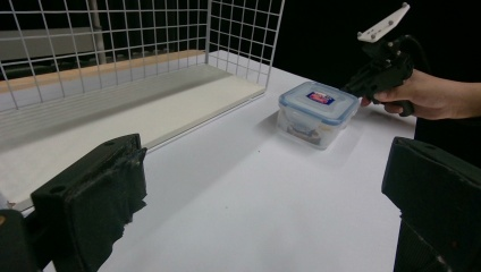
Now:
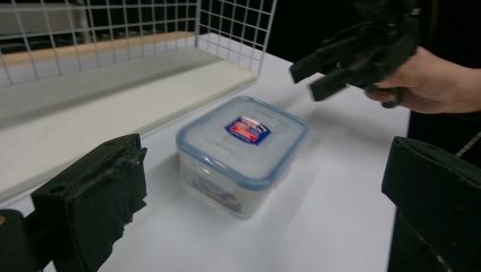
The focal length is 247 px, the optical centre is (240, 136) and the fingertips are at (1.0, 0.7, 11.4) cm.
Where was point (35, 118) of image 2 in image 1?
[63, 131]
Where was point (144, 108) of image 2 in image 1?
[159, 120]
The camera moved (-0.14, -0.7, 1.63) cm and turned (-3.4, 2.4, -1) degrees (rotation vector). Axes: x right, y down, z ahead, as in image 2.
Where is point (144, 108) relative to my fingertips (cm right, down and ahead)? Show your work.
In image 1: (159, 120)
Lens distortion: small
Without the rotation = (159, 120) rotated by (3.4, -2.4, 1) degrees = (147, 103)
Parallax in y = 103 - 108 = -5 px, too small to triangulate
Depth by eye ≈ 29.4 cm
Right of the camera = (x - centre x) * depth / focal length = (144 - 240) * 29.4 / 247 = -11.4 cm
Down from the camera = (y - centre y) * depth / focal length = (108 - 136) * 29.4 / 247 = -3.3 cm
Offset = (right, down, depth) - fingertips = (-11.4, -3.3, 29.4) - (1.0, 0.7, 11.4) = (-12.4, -4.0, 18.0) cm
If I closed now, would that point be between the fingertips? no
